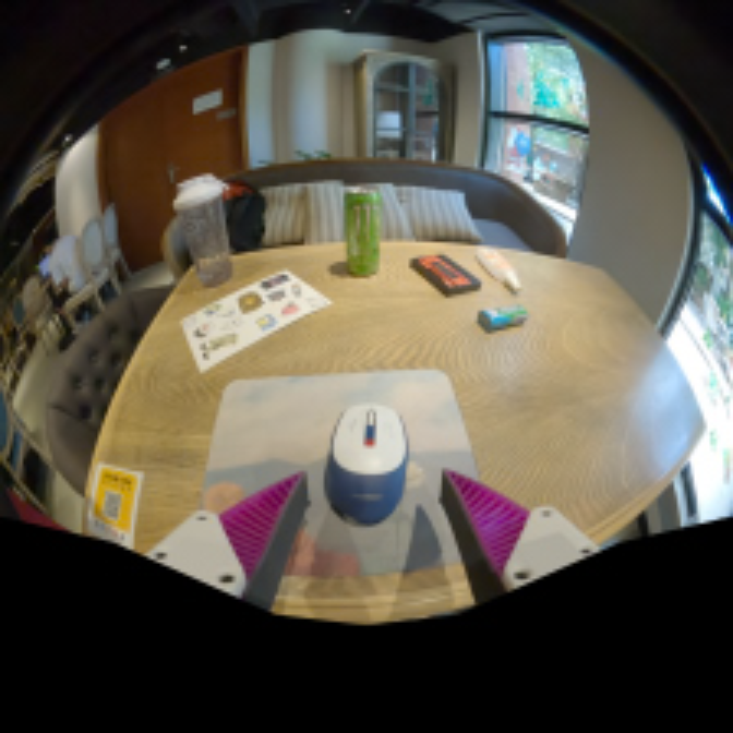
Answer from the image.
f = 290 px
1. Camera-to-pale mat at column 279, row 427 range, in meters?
0.271 m
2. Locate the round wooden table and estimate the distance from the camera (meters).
column 492, row 387, 0.308 m
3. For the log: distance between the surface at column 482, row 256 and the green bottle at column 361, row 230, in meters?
0.265 m
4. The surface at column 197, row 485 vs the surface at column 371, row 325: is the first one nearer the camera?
Yes
